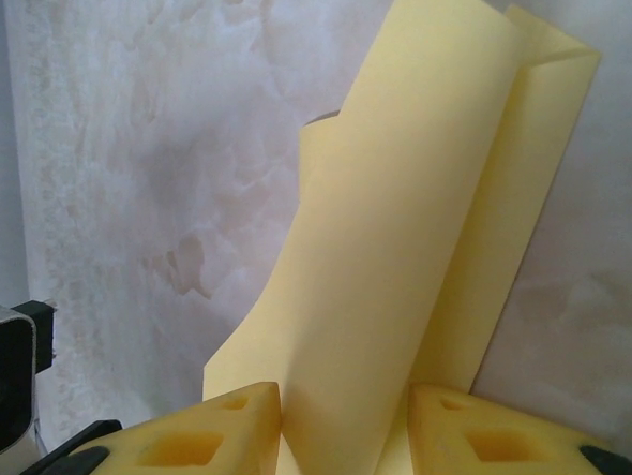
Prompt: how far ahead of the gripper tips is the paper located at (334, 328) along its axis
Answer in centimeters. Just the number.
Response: 0.6

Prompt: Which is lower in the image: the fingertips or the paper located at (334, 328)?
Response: the fingertips

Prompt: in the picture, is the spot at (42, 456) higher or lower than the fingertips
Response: lower

